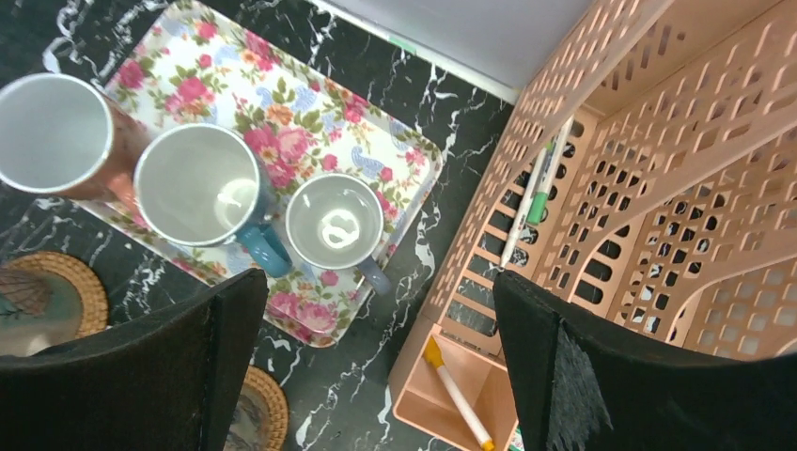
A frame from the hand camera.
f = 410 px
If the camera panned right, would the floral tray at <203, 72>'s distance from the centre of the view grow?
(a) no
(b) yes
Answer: (b)
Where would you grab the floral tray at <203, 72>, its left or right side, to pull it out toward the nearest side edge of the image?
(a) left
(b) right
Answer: (a)
